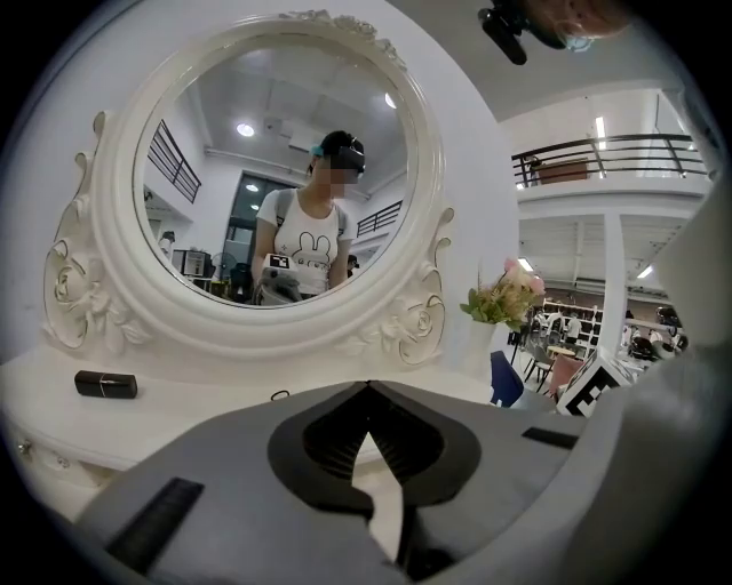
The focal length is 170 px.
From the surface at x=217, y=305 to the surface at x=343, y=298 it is 144 millimeters.
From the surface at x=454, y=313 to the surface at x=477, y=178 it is 424 millimeters.
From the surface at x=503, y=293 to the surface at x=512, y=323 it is 68 millimeters.
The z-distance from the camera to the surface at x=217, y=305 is 151 millimeters.
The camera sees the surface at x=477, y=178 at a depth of 418 millimeters.
